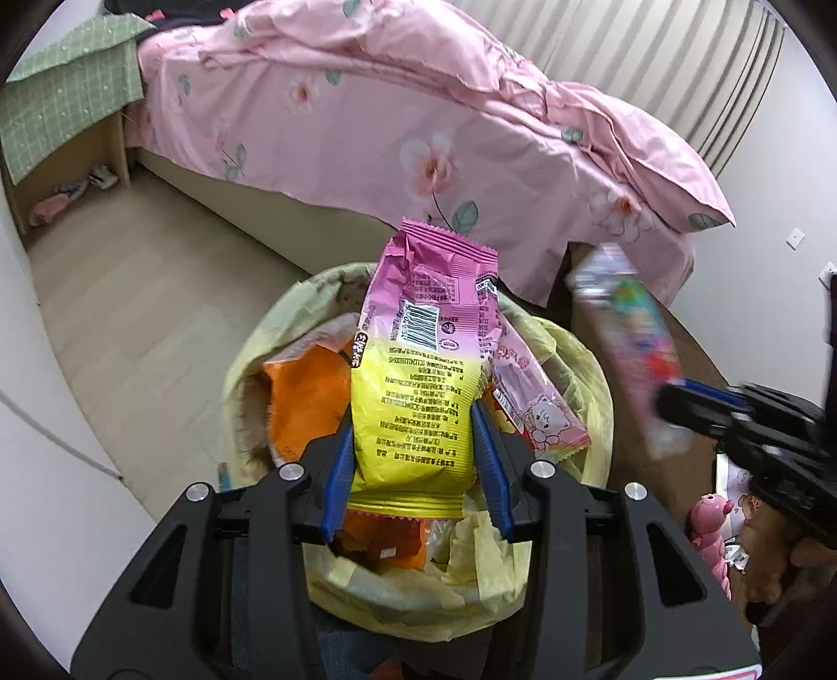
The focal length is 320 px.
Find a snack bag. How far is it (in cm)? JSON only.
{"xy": [428, 333], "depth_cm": 12.6}
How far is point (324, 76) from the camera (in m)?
0.42
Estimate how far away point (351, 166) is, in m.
0.53
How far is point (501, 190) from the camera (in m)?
0.45
